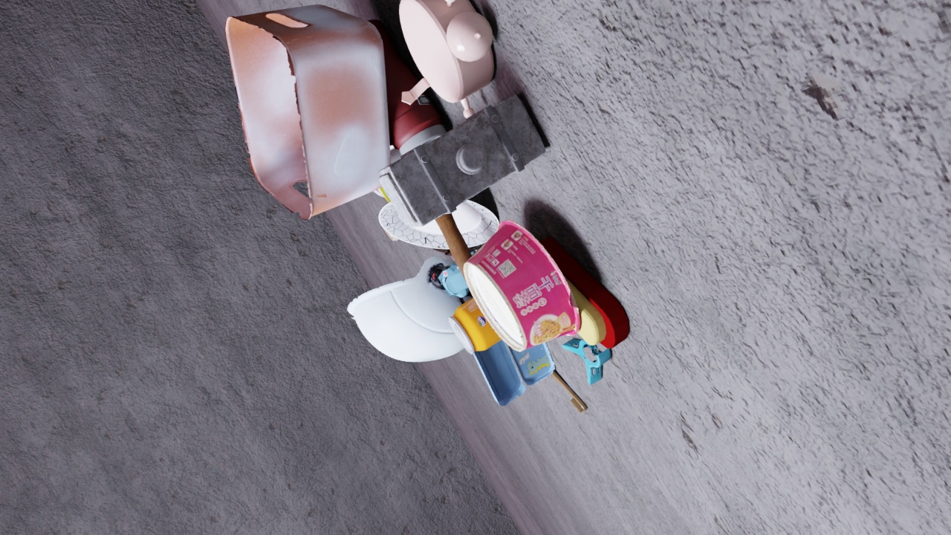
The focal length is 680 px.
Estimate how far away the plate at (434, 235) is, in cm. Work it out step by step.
Opposite edges: (381, 227), (499, 223)
Actual span across the view: about 18.6 cm
Span in pixels = sqrt((499 - 381)^2 + (227 - 223)^2) = 118 px
Distance = focal length * actual span / span in pixels = 680 * 18.6 / 118 = 107.2 cm
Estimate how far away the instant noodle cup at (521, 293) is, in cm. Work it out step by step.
Opposite edges: (501, 222), (575, 333)
Actual span across the view: about 17.5 cm
Span in pixels = sqrt((575 - 501)^2 + (333 - 222)^2) = 133 px
Distance = focal length * actual span / span in pixels = 680 * 17.5 / 133 = 89.5 cm
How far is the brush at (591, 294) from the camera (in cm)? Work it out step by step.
Opposite edges: (552, 237), (616, 346)
Actual span across the view: about 16.5 cm
Span in pixels = sqrt((616 - 552)^2 + (346 - 237)^2) = 126 px
Distance = focal length * actual span / span in pixels = 680 * 16.5 / 126 = 89.0 cm
